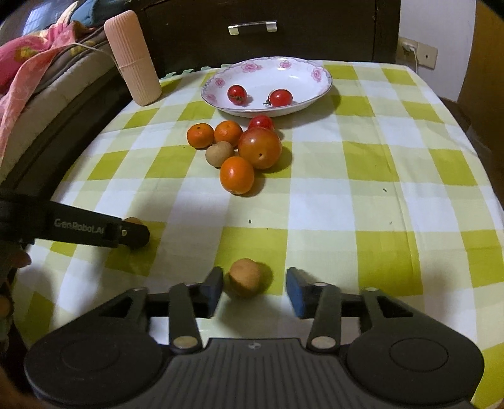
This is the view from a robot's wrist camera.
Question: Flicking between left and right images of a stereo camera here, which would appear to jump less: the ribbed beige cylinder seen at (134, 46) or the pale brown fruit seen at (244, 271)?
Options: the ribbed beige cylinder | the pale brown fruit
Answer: the ribbed beige cylinder

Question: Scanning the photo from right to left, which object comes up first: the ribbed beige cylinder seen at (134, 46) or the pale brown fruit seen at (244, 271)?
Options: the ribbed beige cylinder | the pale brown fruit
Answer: the pale brown fruit

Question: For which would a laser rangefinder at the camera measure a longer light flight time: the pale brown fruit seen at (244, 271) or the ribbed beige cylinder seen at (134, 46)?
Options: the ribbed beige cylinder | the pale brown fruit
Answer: the ribbed beige cylinder

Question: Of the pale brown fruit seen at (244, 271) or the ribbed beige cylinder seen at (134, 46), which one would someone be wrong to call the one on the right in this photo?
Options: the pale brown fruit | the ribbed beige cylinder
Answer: the ribbed beige cylinder

